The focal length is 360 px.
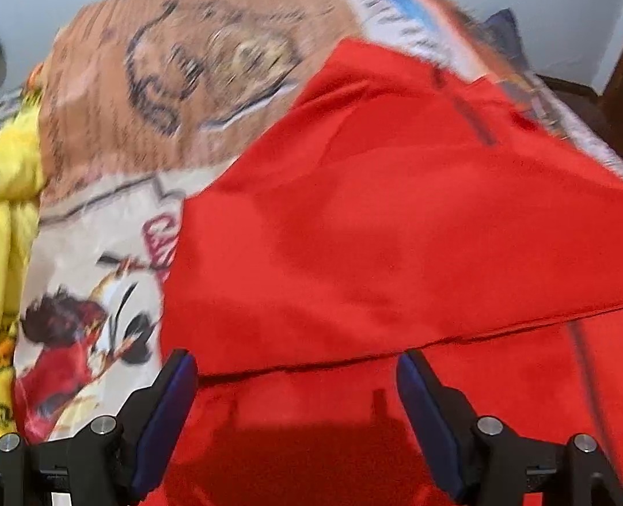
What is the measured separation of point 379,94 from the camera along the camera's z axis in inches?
12.11

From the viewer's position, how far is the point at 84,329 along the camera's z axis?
0.854 feet

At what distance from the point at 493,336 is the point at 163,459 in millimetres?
174

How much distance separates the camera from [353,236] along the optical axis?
233 mm

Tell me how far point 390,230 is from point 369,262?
0.087 ft

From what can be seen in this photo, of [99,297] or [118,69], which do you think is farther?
[118,69]

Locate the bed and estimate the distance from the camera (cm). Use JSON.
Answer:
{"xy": [205, 67], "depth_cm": 35.9}

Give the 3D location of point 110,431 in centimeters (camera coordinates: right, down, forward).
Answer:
(-4.8, 4.2, 6.6)

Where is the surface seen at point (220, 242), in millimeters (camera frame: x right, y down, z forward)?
(-72, -9, 275)

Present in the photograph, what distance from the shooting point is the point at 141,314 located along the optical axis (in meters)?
0.267

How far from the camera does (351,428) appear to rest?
161mm

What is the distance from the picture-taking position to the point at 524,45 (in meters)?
1.251

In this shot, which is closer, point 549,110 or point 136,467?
point 136,467

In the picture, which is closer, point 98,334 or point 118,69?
point 98,334

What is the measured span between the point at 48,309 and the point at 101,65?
0.264 m

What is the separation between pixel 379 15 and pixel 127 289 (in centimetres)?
45.2

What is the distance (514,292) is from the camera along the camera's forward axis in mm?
188

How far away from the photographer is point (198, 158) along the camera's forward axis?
1.201ft
